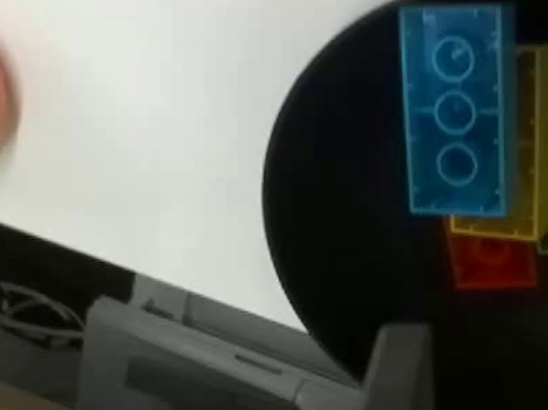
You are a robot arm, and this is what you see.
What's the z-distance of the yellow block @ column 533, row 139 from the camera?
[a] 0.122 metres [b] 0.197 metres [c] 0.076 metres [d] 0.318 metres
[d]
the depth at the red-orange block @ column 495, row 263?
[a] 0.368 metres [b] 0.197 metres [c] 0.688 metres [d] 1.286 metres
[a]
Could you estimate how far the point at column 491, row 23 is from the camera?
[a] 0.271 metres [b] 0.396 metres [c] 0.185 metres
[a]
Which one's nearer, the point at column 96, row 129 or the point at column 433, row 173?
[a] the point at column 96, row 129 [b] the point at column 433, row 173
[b]
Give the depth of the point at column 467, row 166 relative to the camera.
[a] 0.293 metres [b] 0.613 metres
[a]
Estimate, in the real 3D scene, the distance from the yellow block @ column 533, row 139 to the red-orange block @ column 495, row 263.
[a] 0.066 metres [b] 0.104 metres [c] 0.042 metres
[a]
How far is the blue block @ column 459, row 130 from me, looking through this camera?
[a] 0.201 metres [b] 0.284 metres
[b]
